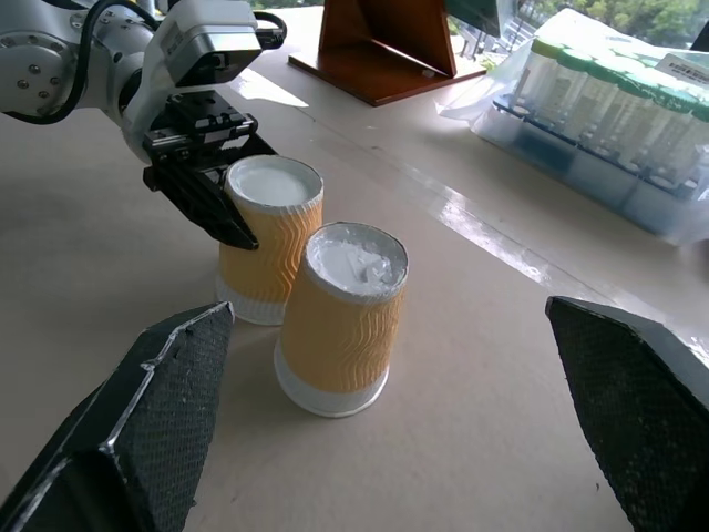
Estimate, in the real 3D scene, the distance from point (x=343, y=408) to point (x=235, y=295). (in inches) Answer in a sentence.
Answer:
The distance separating point (x=343, y=408) and point (x=235, y=295) is roughly 4.1in.
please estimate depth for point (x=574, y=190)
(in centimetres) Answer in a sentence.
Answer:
The distance from the camera to point (x=574, y=190) is 57.0cm.
